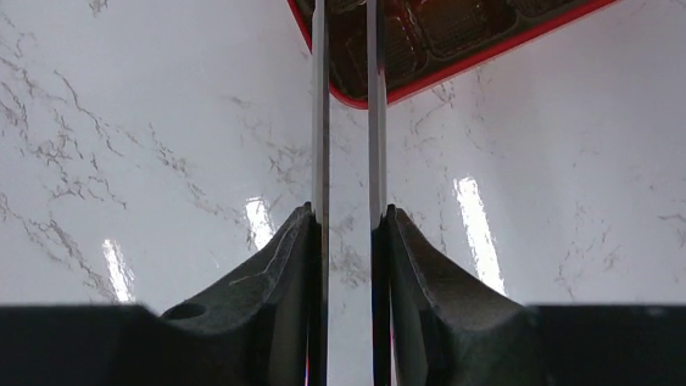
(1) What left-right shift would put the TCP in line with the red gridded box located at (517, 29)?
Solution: Right by 0.07 m.
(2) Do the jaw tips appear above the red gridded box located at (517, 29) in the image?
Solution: No.
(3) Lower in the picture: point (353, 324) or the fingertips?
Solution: Point (353, 324).
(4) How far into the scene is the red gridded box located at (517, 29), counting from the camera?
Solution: 0.21 m.
